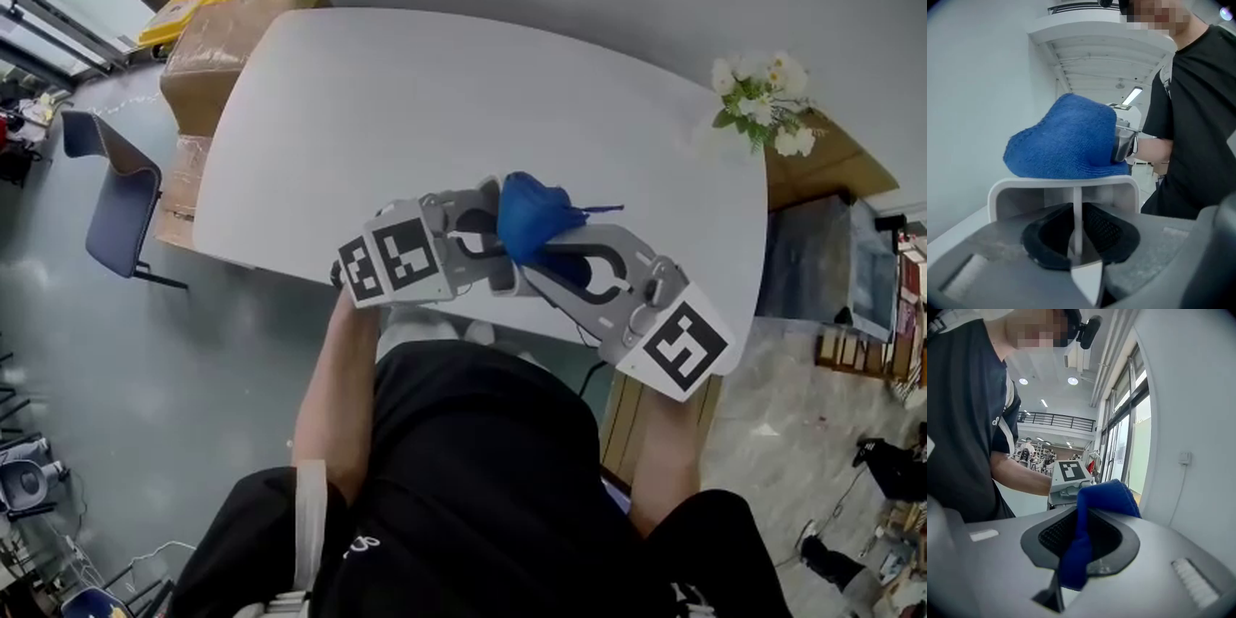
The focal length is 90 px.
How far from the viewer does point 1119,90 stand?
2.063 meters

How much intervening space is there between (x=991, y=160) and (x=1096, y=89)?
2.665 meters

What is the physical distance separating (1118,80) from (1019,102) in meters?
2.090

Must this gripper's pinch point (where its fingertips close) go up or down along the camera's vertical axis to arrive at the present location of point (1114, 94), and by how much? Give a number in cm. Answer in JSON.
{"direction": "up", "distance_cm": 177.0}

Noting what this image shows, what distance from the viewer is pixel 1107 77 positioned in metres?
1.658

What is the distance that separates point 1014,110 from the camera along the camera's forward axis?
0.658 metres

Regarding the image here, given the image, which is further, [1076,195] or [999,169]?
[999,169]

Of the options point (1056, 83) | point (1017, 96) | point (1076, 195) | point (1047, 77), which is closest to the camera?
point (1076, 195)

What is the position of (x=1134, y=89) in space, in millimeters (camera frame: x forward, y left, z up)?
(1523, -1091, 1328)

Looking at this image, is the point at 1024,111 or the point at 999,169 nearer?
the point at 999,169

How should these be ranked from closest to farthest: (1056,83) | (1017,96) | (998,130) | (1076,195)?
1. (1076,195)
2. (998,130)
3. (1017,96)
4. (1056,83)

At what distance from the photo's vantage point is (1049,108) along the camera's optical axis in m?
1.343

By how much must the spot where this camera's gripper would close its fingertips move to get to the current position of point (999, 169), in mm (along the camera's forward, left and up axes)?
(434, 623, -57)

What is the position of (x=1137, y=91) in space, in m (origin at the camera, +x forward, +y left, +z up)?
(1.547, -1.173, 1.315)

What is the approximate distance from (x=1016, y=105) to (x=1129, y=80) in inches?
88.48

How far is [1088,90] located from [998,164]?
262.6cm

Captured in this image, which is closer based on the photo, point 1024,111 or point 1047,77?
point 1024,111

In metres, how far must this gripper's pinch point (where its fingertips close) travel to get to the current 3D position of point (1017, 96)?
1.001

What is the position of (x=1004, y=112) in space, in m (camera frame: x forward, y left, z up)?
(0.557, 0.601, 0.342)

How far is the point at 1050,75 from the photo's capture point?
1.210 meters

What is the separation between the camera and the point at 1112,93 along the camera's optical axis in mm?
2252

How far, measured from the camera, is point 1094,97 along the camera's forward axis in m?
2.640

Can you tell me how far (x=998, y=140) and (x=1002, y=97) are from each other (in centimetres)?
34.2

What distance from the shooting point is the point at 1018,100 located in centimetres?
67.7

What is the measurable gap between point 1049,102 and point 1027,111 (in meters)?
0.639

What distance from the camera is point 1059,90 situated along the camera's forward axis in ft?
5.472
